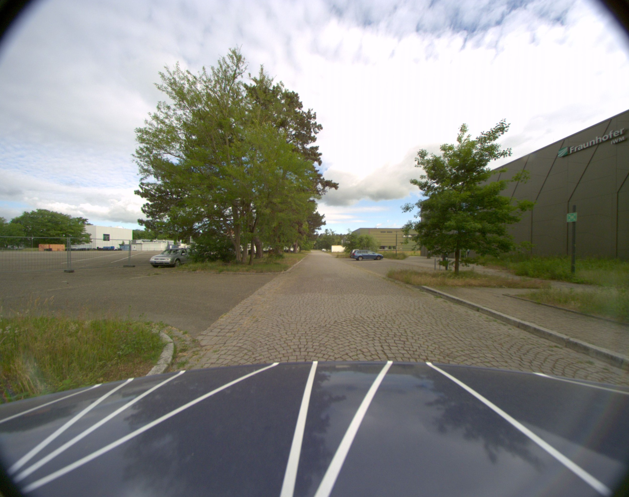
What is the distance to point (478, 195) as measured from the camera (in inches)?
377

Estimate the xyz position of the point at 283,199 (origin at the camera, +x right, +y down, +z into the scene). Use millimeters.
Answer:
(-1773, -2821, 12056)

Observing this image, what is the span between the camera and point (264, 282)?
35.4ft

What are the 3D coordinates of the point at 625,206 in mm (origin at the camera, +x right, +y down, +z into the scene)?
(19195, -2738, 13680)

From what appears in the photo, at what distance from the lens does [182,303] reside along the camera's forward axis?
22.0 feet

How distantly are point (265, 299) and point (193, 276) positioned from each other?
7350mm

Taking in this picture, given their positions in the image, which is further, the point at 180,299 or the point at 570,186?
the point at 570,186

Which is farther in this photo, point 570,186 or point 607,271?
point 570,186

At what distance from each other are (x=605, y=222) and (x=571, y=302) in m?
15.8

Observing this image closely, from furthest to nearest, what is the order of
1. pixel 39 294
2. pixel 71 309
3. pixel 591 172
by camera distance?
pixel 591 172
pixel 39 294
pixel 71 309

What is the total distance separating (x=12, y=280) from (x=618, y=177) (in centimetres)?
3406

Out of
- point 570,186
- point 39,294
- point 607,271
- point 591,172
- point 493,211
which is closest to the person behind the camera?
point 39,294

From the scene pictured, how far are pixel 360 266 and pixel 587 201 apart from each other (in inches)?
664

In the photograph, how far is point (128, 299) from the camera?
22.9 ft

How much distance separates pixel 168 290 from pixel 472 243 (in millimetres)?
14096

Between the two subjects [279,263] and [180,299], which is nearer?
[180,299]

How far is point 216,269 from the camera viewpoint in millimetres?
13781

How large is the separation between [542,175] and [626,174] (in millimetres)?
5322

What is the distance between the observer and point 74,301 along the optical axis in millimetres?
6797

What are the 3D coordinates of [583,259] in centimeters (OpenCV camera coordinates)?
(1677, 54, 1385)

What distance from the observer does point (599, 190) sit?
587 inches

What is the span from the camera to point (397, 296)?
7835 mm

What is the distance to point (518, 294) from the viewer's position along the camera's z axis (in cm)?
769
